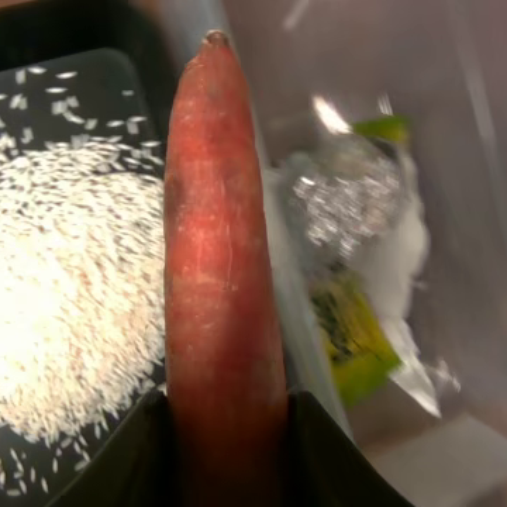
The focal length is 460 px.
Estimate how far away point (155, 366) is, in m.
0.250
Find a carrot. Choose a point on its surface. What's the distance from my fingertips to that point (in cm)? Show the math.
Where the fingertips would meet: pixel (217, 415), depth ≈ 9.5 cm
Carrot: pixel (223, 333), depth ≈ 8.3 cm
Ahead = object depth - fingertip depth = 8.3 - 9.5 = -1.2 cm
Right of the fingertips ≈ 0.1 cm
Down from the fingertips ≈ -1.9 cm
Total distance = sqrt(ahead^2 + right^2 + down^2) = sqrt((-1.2)^2 + 0.1^2 + (-1.9)^2) = 2.2 cm
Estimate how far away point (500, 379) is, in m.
0.278
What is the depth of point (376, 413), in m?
0.285
